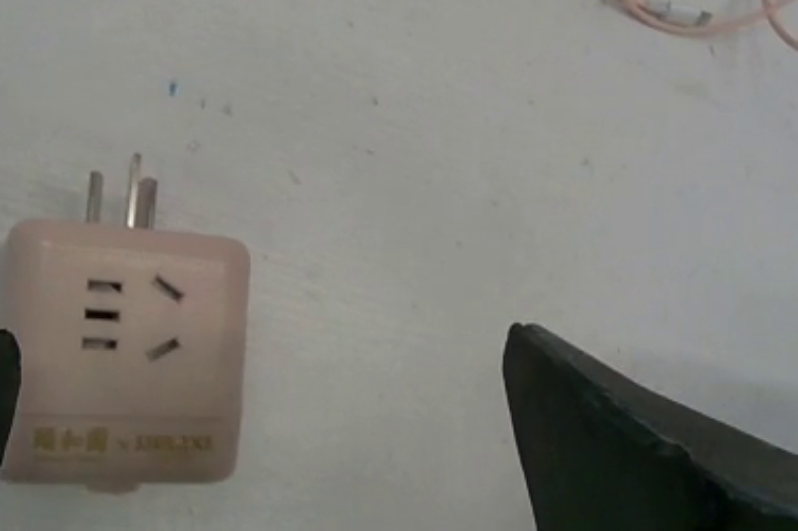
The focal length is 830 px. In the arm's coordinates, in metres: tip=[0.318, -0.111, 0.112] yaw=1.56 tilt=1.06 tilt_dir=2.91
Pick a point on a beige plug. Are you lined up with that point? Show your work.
Beige plug: pixel (126, 349)
Spot straight below the gripper: (198, 342)
Offset right in the image ≈ -0.017 m
Offset up in the image ≈ -0.001 m
Image right, in the arm's axes = (cos(yaw), sin(yaw)) = (cos(1.56), sin(1.56)) = (0.011, 1.000)
Image up, in the arm's axes = (-sin(yaw), cos(yaw)) = (-1.000, 0.011)
Move = offset right × image right + offset up × image up = -0.017 × (0.011, 1.000) + (-0.001) × (-1.000, 0.011) = (0.001, -0.017) m
New position = tip + move = (0.318, -0.111) + (0.001, -0.017) = (0.319, -0.128) m
Distance to move = √(0.001² + (-0.017)²) = 0.017 m
Lined up (within 0.02 m)? 0.017 < 0.02, so yes
